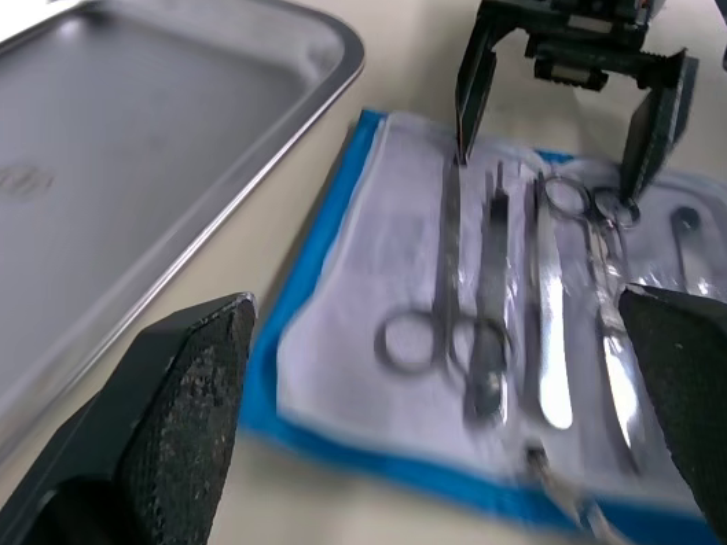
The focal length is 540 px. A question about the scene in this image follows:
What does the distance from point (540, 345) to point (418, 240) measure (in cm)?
6.1

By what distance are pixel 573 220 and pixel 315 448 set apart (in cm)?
13.9

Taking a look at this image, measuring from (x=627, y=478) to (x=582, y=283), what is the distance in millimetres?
71

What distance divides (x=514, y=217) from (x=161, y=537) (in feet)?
0.60

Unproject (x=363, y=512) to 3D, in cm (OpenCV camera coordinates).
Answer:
(0.0, 6.6, 15.1)

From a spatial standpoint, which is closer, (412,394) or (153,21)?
(412,394)

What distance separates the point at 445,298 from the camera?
191mm

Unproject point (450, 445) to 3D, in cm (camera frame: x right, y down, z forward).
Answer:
(2.5, 5.0, 15.8)

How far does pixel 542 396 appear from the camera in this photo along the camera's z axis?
167 mm

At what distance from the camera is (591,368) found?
0.17m

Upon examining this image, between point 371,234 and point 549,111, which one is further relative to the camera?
point 549,111

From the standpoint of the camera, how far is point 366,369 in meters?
0.17

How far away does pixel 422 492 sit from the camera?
0.15 meters

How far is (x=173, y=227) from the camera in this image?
0.689 ft

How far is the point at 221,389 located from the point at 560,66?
25.8 cm

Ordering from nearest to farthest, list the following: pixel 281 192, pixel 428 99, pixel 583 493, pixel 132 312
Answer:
pixel 583 493 → pixel 132 312 → pixel 281 192 → pixel 428 99

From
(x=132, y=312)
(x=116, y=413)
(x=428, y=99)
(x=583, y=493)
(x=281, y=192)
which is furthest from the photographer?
(x=428, y=99)

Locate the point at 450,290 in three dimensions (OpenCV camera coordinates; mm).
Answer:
(31, 6, 194)

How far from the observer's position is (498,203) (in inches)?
8.72

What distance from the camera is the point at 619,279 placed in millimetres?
203

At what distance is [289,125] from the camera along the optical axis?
0.25 m

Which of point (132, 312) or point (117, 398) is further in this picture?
point (132, 312)

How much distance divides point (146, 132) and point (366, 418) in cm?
17.4
